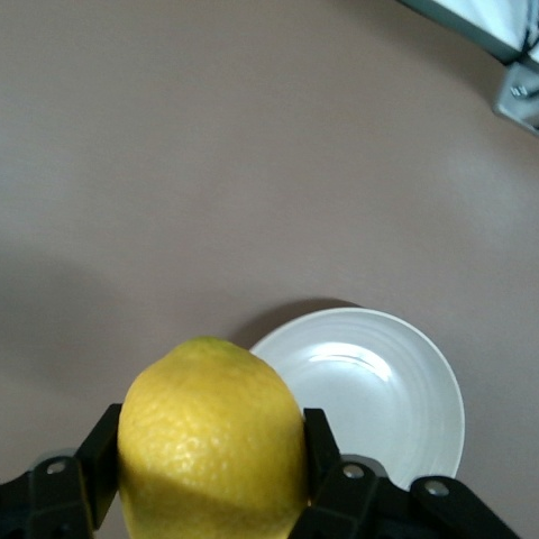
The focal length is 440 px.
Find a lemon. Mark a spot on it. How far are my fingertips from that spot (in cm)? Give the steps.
Where the fingertips would meet: pixel (216, 438), depth ≈ 16.4 cm
Lemon: pixel (211, 442), depth ≈ 12.5 cm
Ahead = object depth - fingertip depth = 12.5 - 16.4 = -3.9 cm
Right of the fingertips ≈ 0.1 cm
Down from the fingertips ≈ -1.4 cm
Total distance = √(ahead² + right² + down²) = √((-3.9)² + 0.1² + (-1.4)²) = 4.1 cm
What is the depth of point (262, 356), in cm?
30.9
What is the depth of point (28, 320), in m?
0.292
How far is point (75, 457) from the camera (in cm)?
12.0
